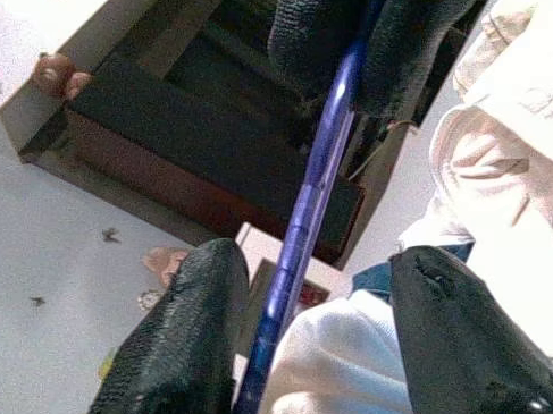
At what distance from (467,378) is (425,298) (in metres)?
0.019

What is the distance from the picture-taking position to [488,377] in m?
0.061

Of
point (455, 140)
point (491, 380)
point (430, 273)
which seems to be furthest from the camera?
point (455, 140)

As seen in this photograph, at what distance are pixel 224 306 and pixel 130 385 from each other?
0.020 meters

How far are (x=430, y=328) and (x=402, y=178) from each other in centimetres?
65.3

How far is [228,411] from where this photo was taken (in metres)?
0.071

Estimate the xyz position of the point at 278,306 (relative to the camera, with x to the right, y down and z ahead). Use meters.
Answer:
(0.000, 0.018, 0.082)

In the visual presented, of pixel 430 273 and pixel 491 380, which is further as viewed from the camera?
pixel 430 273

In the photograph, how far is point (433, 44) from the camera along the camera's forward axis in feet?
0.334

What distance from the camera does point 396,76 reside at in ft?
0.331

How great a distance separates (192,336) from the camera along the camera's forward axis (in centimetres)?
6.5

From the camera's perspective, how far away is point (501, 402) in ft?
0.193

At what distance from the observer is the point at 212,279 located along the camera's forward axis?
0.079 m

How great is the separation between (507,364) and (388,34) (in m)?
0.066

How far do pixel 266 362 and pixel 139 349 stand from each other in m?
0.025

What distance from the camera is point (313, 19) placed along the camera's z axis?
0.318 feet

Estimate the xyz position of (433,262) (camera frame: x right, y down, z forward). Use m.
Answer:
(0.029, 0.010, 0.084)

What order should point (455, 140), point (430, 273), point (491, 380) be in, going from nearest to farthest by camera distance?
point (491, 380)
point (430, 273)
point (455, 140)

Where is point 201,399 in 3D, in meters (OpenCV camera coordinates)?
(-0.010, 0.026, 0.060)

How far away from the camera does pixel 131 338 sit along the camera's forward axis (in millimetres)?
68

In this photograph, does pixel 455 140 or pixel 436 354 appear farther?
pixel 455 140

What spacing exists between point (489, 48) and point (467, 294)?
1.648 ft

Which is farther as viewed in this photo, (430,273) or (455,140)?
(455,140)
